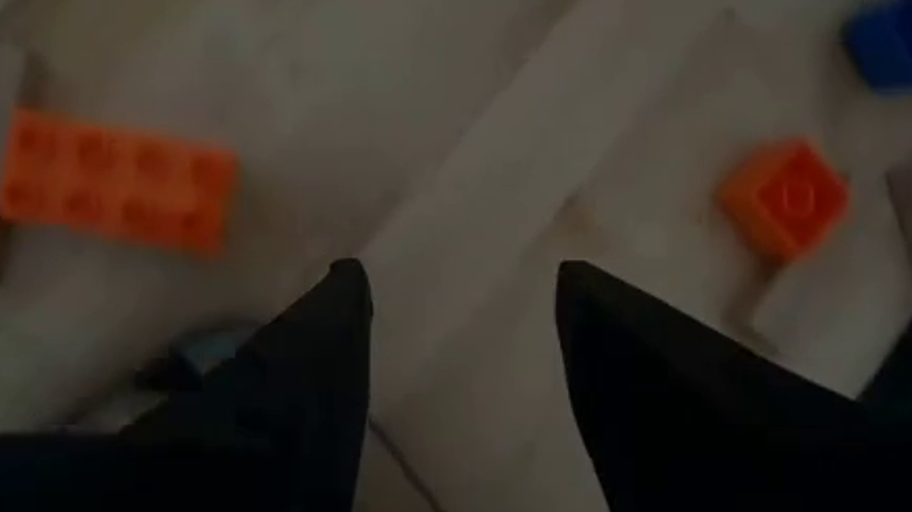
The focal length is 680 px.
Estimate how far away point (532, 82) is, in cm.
24.8
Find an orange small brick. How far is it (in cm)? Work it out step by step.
Position in the image: (786, 192)
Opposite edges: (739, 235), (828, 162)
Size in the image = sqrt((828 - 739)^2 + (235 - 162)^2) = 115 px
Actual size ≈ 4.0 cm
Distance = focal length * actual size / size in the image = 680 * 4.0 / 115 = 23.7 cm
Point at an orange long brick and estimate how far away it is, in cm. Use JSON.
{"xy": [115, 182], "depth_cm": 19.8}
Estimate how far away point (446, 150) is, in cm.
24.1
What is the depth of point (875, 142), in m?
0.28
